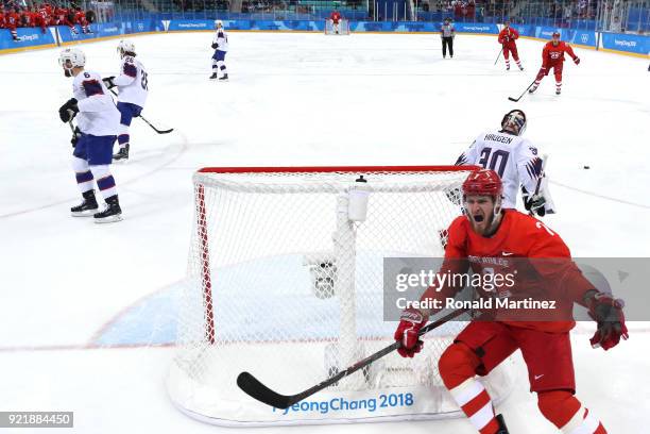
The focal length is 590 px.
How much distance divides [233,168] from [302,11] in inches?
1155

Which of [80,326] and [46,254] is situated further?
[46,254]

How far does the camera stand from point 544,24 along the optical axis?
79.8ft

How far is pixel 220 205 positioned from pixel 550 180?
4245mm

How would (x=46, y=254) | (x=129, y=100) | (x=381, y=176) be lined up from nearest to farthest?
(x=381, y=176) → (x=46, y=254) → (x=129, y=100)

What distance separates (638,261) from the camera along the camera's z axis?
416cm

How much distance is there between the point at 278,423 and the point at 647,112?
923cm

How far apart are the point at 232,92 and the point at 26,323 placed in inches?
342

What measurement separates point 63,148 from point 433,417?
20.8 feet

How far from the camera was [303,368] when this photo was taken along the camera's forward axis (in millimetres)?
2705

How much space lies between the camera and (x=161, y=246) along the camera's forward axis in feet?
14.4

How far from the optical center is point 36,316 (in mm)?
3406

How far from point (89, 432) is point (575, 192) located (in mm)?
4725

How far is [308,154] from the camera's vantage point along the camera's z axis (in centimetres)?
698

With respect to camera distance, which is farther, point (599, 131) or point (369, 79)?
point (369, 79)

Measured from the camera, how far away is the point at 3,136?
7.91 meters

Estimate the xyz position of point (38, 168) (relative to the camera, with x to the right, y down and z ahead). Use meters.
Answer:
(-3.13, -0.53, 6.46)

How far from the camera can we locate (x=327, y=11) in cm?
2998

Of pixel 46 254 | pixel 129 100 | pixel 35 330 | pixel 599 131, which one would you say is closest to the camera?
pixel 35 330

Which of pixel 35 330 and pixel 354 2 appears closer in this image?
pixel 35 330

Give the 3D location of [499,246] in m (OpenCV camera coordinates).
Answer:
(0.63, 0.11, 2.14)

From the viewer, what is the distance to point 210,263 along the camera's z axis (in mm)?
2820

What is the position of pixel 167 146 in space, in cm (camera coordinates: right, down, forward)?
(-198, -89, 743)
